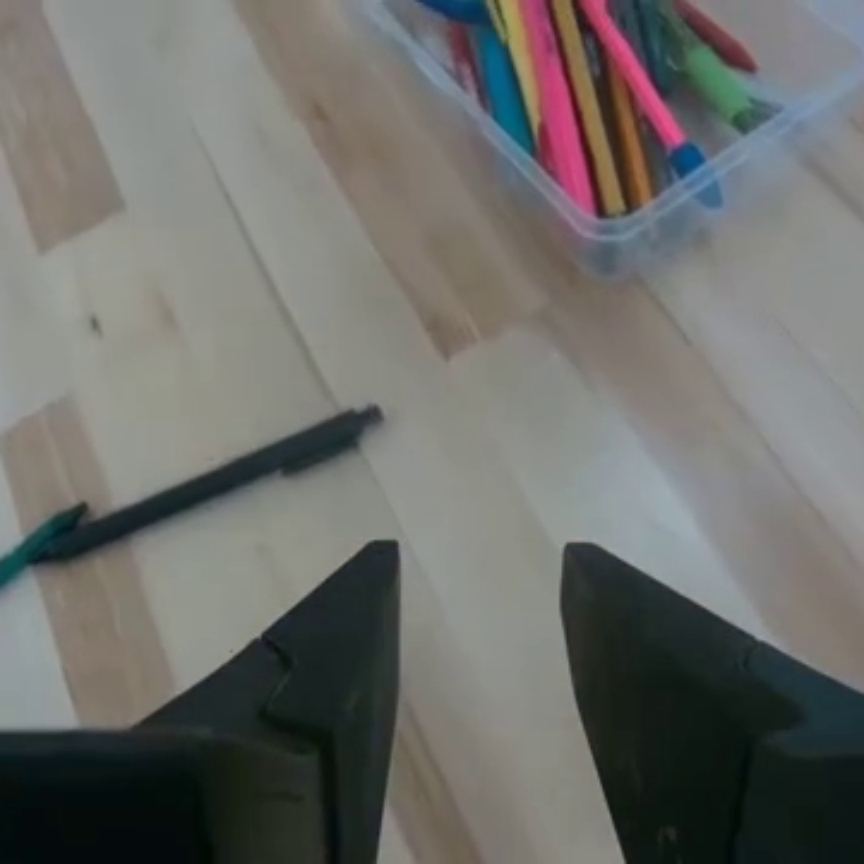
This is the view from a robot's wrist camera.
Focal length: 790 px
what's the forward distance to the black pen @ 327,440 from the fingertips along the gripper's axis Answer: Roughly 17.8 cm.
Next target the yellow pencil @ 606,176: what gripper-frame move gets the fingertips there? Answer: Right 6.1 cm, up 4.5 cm, forward 20.8 cm.
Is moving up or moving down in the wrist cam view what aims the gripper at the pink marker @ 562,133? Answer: Up.
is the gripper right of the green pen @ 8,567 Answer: Yes.
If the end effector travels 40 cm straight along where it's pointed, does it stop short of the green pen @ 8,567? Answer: No.
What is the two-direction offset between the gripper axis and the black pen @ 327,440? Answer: Left 4.1 cm, down 4.7 cm.
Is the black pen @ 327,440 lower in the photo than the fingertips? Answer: No.
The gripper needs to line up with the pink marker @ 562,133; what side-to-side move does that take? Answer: Right 4.6 cm.
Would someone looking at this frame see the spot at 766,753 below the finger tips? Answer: Yes.
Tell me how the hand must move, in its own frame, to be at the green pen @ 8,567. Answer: Left 16.6 cm, down 9.6 cm, forward 16.8 cm.
